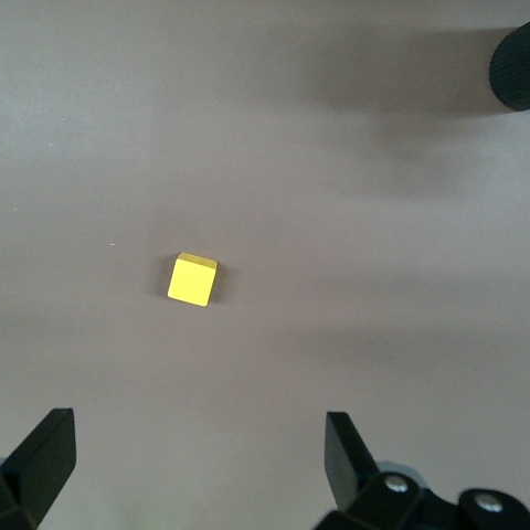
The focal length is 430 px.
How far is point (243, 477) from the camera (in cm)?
63.0
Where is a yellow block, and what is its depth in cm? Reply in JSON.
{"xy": [193, 271], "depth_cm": 51.4}
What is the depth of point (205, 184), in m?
0.539
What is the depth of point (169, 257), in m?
0.559
